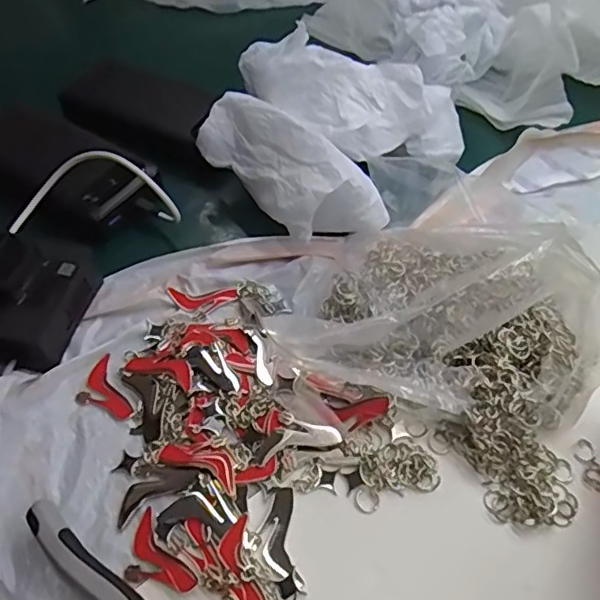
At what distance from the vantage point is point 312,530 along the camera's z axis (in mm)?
294

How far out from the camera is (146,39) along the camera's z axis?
0.657 meters

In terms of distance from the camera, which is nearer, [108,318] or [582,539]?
[582,539]

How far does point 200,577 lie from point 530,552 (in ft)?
0.539

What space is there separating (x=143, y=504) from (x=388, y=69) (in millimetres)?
347

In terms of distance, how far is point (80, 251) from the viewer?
36.2cm

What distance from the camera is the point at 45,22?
2.825ft

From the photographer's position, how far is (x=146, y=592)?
0.275 m

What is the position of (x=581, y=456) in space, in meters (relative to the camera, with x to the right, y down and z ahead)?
(0.156, 0.087, 0.320)

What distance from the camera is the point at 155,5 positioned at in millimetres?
622

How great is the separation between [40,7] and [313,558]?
861 mm

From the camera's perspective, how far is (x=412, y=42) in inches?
18.13

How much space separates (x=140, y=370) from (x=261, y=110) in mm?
197

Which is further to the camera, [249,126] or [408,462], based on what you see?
[249,126]

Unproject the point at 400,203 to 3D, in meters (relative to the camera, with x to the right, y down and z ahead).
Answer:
(0.074, -0.071, 0.424)

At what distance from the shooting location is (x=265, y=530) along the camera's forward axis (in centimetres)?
29.3

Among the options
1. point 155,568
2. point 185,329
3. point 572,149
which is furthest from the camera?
point 572,149

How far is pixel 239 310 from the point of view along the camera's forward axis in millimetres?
379

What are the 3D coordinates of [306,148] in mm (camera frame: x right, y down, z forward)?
(4, -100, 382)

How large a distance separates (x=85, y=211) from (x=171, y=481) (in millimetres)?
202

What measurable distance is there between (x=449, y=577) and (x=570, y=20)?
1.434ft

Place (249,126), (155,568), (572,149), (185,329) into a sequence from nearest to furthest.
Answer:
(155,568) → (185,329) → (249,126) → (572,149)

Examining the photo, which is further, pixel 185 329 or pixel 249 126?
pixel 249 126
